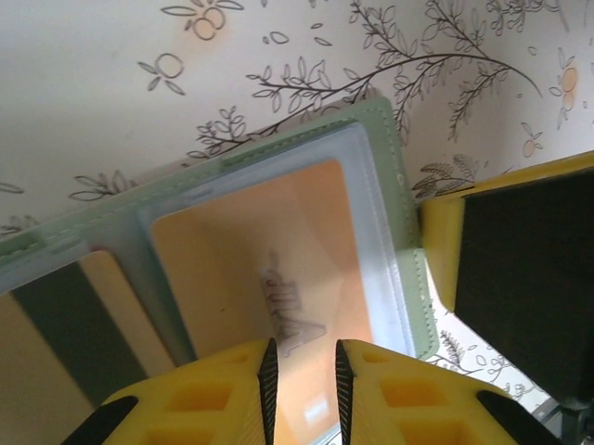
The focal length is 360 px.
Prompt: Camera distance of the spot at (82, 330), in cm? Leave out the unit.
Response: 8.4

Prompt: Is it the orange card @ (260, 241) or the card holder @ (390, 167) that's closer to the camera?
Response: orange card

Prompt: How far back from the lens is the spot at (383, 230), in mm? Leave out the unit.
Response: 127

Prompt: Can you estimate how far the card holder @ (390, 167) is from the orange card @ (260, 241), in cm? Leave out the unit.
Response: 5.4

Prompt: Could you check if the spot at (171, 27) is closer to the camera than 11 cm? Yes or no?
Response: Yes

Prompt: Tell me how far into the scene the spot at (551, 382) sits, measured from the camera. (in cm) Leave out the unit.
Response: 8.6

